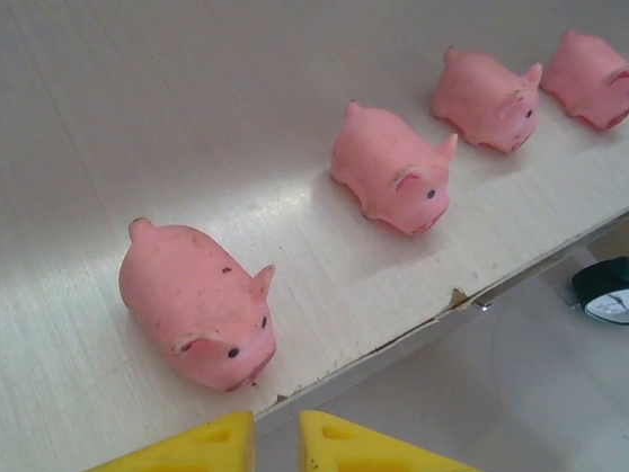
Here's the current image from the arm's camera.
Prompt: Let's figure out how wide the pink pig @ (194,300) is. (in mm) Number only.
Response: 44

Prompt: From where this photo was taken, how far away is the pink pig @ (194,300) (mm)? Number only.
Response: 105

